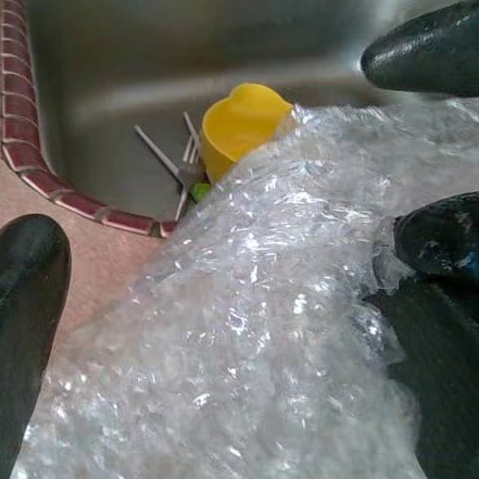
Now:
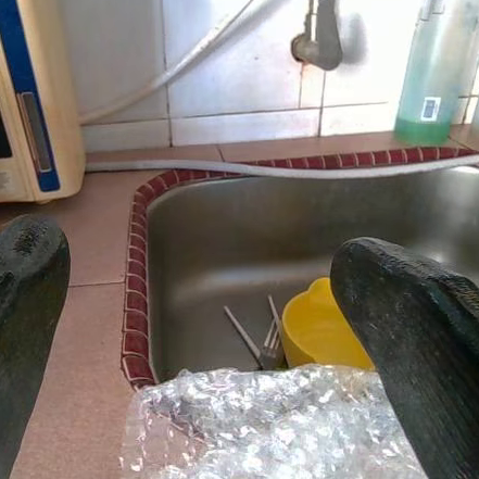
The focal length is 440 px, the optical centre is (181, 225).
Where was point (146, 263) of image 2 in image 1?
[29, 50]
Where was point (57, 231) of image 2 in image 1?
on the gripper
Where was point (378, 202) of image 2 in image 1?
out of view
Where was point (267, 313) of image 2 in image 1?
[183, 131]
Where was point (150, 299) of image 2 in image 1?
[38, 87]
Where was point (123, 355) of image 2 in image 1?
[3, 143]
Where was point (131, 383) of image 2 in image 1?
[18, 174]
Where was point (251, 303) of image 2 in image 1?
[165, 122]
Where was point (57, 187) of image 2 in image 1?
out of view
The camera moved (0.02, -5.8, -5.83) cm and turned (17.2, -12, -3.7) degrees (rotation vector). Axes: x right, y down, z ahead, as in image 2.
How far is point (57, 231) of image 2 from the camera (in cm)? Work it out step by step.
Same point in image 1: it moves with the camera, so can't triangulate
Depth by eye ~ 9.4 cm
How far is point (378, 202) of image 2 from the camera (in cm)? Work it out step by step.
Same point in image 1: out of view, so can't triangulate
Depth by eye ~ 50.3 cm
